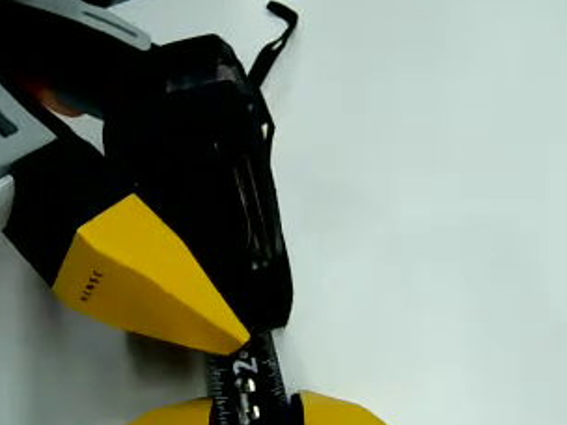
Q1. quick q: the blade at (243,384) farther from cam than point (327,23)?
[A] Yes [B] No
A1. [B] No

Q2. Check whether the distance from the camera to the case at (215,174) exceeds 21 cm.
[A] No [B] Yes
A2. [A] No

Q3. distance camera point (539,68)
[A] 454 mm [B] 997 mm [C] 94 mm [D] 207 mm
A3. [D] 207 mm

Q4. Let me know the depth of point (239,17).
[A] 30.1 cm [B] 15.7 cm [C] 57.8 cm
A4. [A] 30.1 cm

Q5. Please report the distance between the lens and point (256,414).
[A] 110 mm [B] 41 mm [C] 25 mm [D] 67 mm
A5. [A] 110 mm

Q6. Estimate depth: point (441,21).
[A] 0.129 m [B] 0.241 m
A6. [B] 0.241 m

